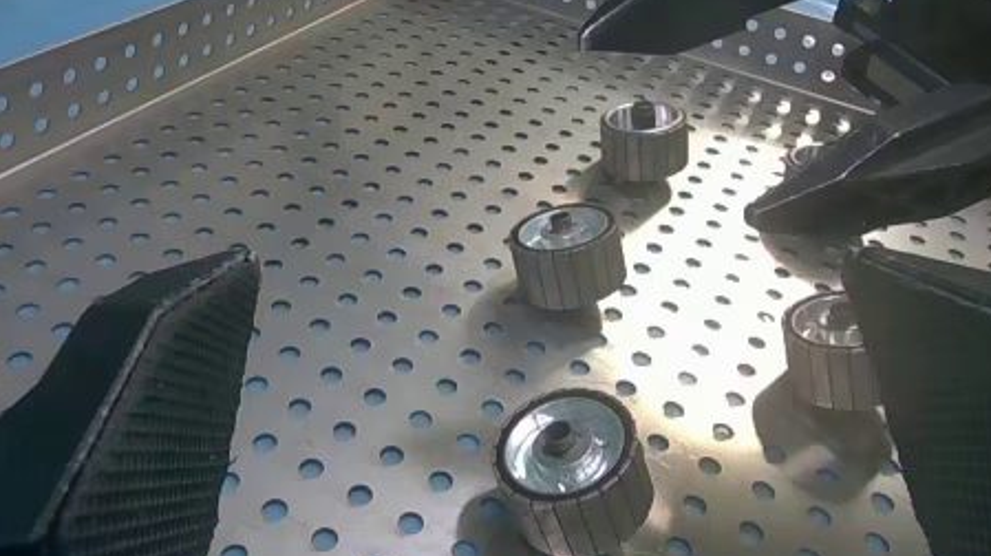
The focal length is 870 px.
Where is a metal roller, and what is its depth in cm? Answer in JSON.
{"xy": [572, 468], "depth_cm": 19.6}
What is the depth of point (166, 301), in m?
0.082
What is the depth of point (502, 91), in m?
0.409
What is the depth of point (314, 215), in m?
0.311
